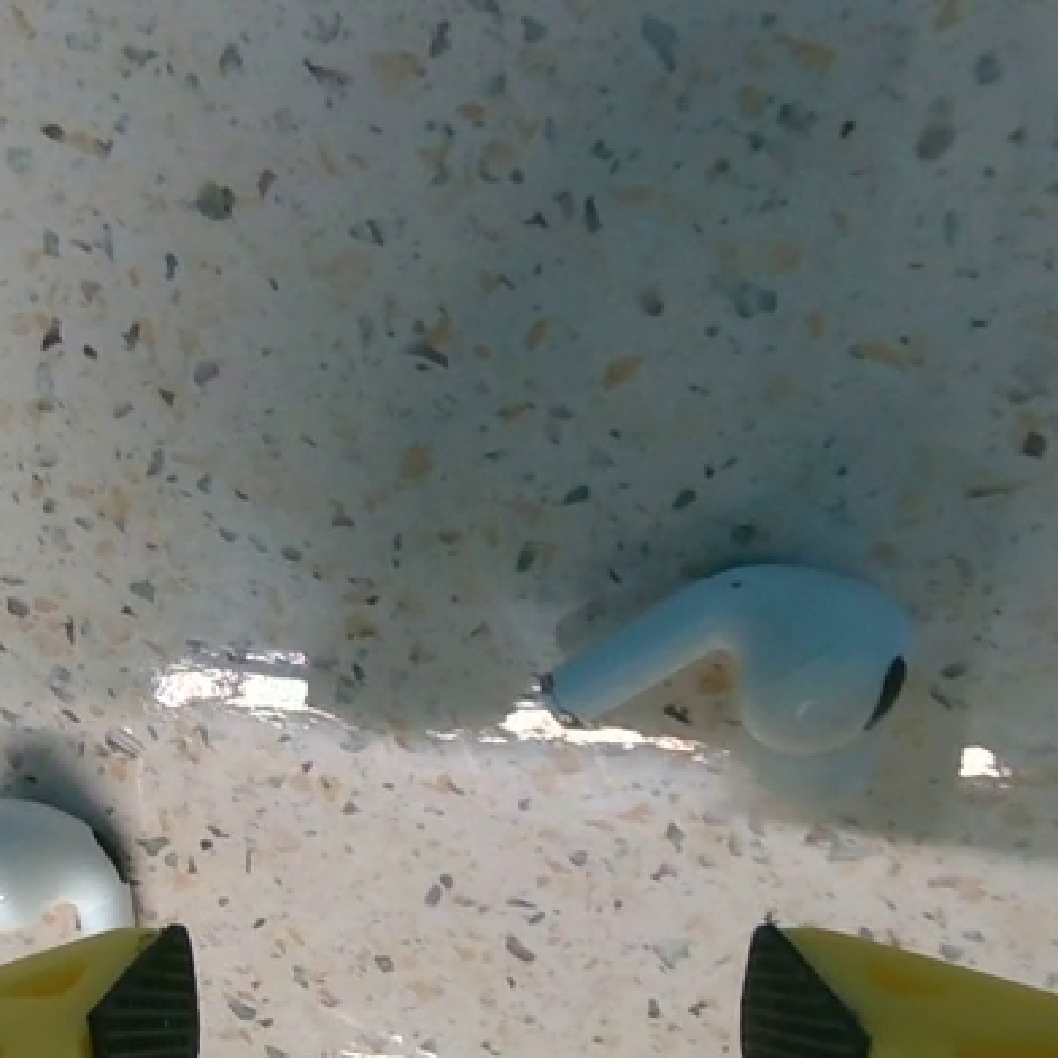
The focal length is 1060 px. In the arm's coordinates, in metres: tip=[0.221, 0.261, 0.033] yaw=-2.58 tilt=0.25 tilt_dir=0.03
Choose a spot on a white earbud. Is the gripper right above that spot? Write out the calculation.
White earbud: at (816, 638)
Going straight down, the gripper lands at: (514, 830)
Gap right in the image ≈ 0.029 m
Gap up in the image ≈ 0.027 m
Image right, in the arm's axes = (cos(yaw), sin(yaw)) = (cos(-2.58), sin(-2.58)) = (-0.846, -0.533)
Image up, in the arm's axes = (-sin(yaw), cos(yaw)) = (0.533, -0.846)
Move = gap right × image right + gap up × image up = 0.029 × (-0.846, -0.533) + 0.027 × (0.533, -0.846) = (-0.010, -0.038) m
New position = tip + move = (0.221, 0.261) + (-0.010, -0.038) = (0.211, 0.223) m
Distance to move = √((-0.010)² + (-0.038)²) = 0.039 m
Lined up (within 0.02 m)? 0.039 ≥ 0.02, so no
